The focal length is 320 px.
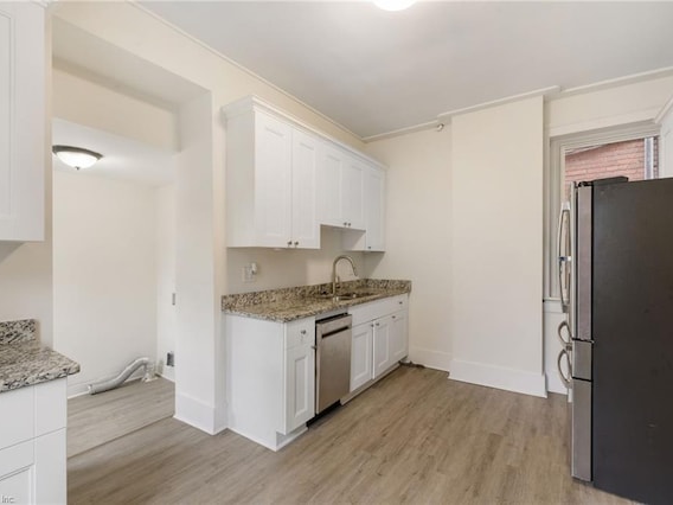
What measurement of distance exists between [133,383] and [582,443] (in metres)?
4.05

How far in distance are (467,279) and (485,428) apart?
1.41m

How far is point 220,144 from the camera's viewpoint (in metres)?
2.49

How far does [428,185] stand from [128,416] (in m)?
3.70

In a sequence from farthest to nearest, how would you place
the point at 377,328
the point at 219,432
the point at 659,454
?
1. the point at 377,328
2. the point at 219,432
3. the point at 659,454

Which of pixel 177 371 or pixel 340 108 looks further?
pixel 340 108

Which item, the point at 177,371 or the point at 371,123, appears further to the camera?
the point at 371,123

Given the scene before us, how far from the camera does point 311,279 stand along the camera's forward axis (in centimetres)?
338

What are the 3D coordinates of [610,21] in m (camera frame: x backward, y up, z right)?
(-1.98, 1.50, 1.79)

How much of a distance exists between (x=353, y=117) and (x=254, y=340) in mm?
2572

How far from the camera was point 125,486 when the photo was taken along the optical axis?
1.87 m

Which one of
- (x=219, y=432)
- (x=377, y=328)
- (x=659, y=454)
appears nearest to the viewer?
(x=659, y=454)

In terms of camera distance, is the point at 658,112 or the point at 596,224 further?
the point at 658,112

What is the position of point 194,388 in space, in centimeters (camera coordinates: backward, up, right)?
(-256, -107, -111)

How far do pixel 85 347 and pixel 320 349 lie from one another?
2729mm

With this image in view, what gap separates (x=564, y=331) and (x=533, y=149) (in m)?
1.77

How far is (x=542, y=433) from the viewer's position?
89.1 inches

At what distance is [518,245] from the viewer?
2988mm

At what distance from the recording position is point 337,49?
2.32 meters

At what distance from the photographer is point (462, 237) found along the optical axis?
3299 mm

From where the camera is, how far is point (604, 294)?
167cm

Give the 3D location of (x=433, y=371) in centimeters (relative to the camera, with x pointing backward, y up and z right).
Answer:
(-355, -135, 110)

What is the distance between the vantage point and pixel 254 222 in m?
2.34
